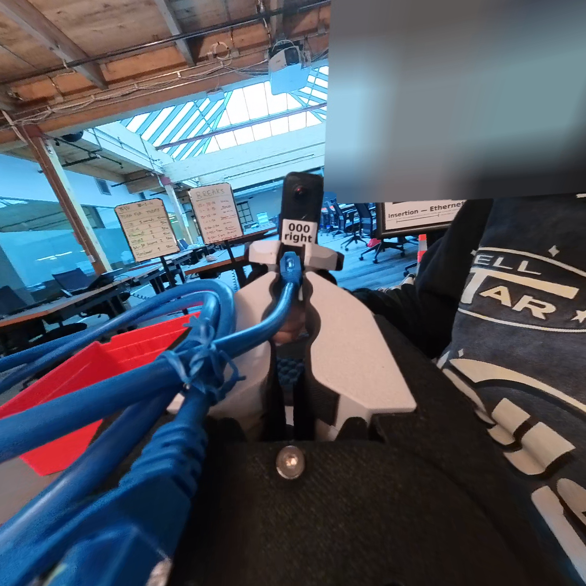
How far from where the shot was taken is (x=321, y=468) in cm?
4.8

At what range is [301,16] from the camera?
10.577 feet

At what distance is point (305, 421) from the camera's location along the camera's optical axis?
0.557 feet

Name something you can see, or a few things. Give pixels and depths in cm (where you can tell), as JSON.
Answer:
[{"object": "red bin", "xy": [105, 364], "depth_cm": 46.4}, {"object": "blue ethernet cord", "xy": [95, 396]}, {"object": "thin tie", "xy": [203, 358]}]

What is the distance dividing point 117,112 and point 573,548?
16.696 feet

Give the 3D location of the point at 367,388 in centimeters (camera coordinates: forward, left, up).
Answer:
(6.8, -2.0, -2.6)

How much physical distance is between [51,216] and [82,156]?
1343mm

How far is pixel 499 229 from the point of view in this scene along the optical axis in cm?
23.3

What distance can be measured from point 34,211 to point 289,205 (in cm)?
654.1

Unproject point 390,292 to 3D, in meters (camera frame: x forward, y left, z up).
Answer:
(0.431, -0.171, 0.000)

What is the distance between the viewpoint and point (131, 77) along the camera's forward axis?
11.324 ft

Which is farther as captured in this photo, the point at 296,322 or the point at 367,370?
the point at 296,322

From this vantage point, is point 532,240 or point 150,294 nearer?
point 532,240

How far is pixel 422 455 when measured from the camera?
0.176ft

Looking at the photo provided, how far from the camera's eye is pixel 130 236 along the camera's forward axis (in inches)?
54.82

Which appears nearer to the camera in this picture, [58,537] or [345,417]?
[58,537]

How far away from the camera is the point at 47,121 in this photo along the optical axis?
346.7cm

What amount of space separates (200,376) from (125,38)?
15.667 feet
